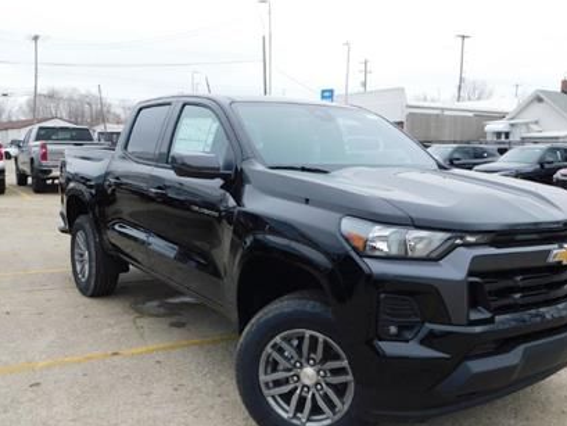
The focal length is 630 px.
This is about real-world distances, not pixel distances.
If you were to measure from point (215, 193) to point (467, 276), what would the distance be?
1.74 meters

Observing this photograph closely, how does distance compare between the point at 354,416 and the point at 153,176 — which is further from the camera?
the point at 153,176

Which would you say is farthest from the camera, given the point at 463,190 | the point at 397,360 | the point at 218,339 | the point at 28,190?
the point at 28,190

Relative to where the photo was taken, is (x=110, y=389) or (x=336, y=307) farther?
(x=110, y=389)

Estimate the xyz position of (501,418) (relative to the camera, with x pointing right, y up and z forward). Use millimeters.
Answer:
(1265, -1193, 3579)

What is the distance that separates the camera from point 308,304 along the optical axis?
10.2 ft

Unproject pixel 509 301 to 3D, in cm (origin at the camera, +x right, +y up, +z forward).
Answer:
(105, -41, 287)

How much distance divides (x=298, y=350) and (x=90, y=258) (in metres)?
3.49

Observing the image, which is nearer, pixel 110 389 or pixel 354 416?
pixel 354 416

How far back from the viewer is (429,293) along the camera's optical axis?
8.94 feet

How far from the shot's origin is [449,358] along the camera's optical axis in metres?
2.70

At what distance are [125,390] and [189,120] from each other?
75.0 inches

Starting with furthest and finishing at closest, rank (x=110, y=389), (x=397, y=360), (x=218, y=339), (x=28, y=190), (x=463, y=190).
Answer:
(x=28, y=190) → (x=218, y=339) → (x=110, y=389) → (x=463, y=190) → (x=397, y=360)

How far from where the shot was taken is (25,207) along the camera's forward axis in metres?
14.3

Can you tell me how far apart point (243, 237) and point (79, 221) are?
129 inches

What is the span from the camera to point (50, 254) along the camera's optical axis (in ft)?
28.7

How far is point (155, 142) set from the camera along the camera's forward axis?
5.00 meters

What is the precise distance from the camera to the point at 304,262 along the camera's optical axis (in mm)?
3097

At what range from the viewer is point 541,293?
301cm

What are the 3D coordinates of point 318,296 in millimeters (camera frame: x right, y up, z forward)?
(173, -412, 3127)

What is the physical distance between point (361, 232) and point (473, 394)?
0.91m

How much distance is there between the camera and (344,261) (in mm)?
2898

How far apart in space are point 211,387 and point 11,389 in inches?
49.0
